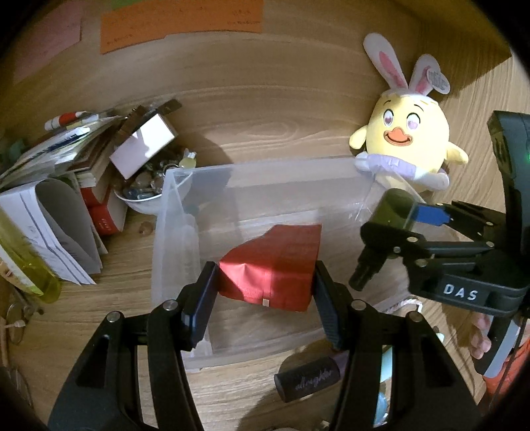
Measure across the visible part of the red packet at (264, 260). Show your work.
Physical size ≈ 5.1 cm
Edge pixels: (225, 254), (314, 269)
Apparent size = sqrt((314 - 225)^2 + (269 - 254)^2) = 90 px
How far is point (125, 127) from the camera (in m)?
0.15
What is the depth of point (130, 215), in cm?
23.3
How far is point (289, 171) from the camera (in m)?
0.21
